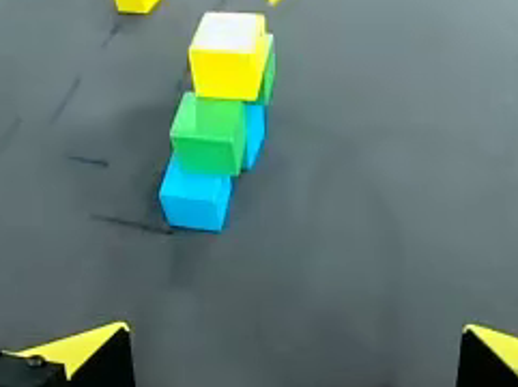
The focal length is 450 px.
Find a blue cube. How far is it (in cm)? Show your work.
Position in the image: (194, 198)
Endpoints: (160, 187), (227, 210)
Apparent span = sqrt((227 - 160)**2 + (210 - 187)**2) = 71 px
True span ~ 3.6 cm
Distance from the camera = focal length * true span / apparent span = 450 * 3.6 / 71 = 22.8 cm
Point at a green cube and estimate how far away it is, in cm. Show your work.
Position in the image: (209, 125)
Endpoints: (170, 131), (243, 137)
Apparent span = sqrt((243 - 170)**2 + (137 - 131)**2) = 73 px
True span ~ 3.4 cm
Distance from the camera = focal length * true span / apparent span = 450 * 3.4 / 73 = 21.0 cm
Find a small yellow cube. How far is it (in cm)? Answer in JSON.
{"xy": [226, 54], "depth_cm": 19.4}
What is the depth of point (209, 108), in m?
0.213
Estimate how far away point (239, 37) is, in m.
0.198
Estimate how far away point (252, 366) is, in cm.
19.6
